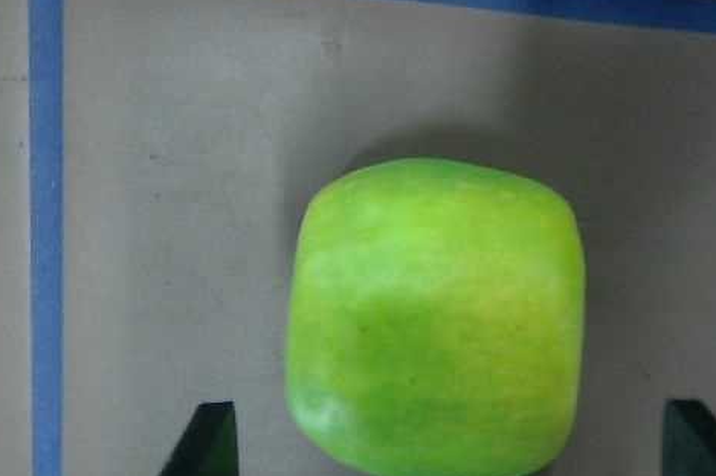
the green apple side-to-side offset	left by 0.5cm
